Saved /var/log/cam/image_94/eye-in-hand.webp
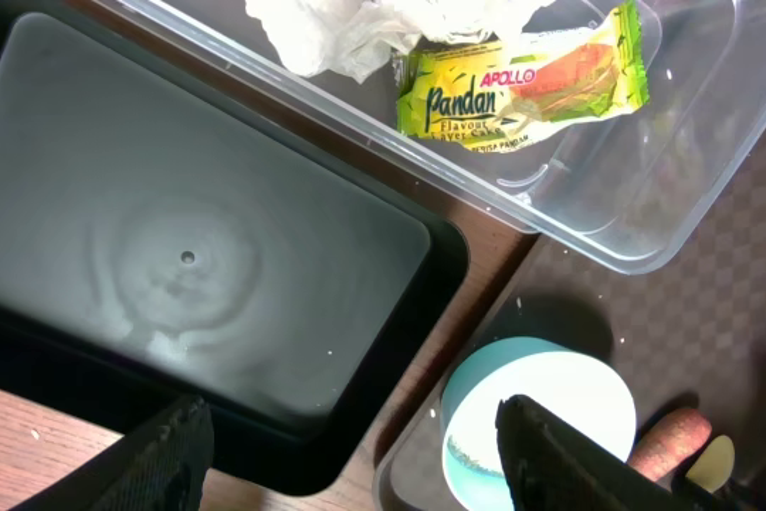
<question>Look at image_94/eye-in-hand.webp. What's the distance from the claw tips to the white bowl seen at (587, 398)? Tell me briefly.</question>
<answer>25.0 centimeters from the fingertips.</answer>
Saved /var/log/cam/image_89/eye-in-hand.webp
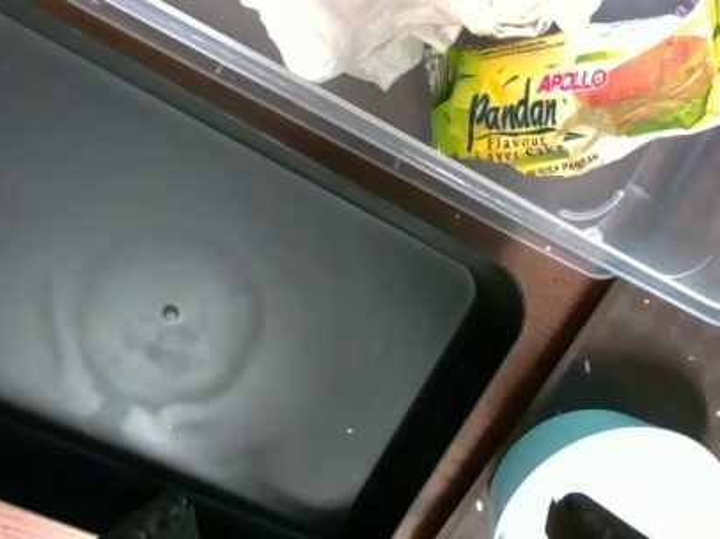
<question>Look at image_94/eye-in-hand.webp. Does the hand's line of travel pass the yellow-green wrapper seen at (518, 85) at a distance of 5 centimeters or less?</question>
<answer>no</answer>
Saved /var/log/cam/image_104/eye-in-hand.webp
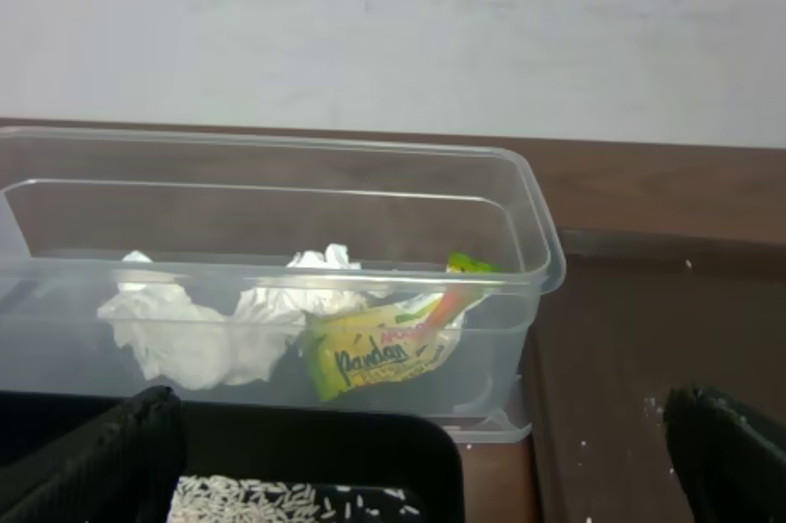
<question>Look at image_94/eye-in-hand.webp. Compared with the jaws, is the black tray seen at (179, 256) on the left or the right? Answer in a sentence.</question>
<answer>It's left for the black tray seen at (179, 256).</answer>
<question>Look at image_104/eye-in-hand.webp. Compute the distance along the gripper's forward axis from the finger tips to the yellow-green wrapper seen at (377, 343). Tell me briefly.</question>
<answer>Something like 12.9 centimeters.</answer>
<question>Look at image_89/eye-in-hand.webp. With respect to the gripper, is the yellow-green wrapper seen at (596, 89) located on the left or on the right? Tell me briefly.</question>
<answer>Right, as far as I can tell.</answer>
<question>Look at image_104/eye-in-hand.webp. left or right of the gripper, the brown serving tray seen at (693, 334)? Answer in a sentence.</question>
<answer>For the brown serving tray seen at (693, 334), it's right.</answer>
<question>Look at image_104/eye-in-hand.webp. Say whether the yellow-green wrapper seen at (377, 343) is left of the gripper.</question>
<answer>yes</answer>
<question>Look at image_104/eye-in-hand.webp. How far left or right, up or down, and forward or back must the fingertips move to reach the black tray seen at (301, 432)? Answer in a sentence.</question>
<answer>Move 5.4 centimeters left, 12.3 centimeters down and 10.9 centimeters forward.</answer>
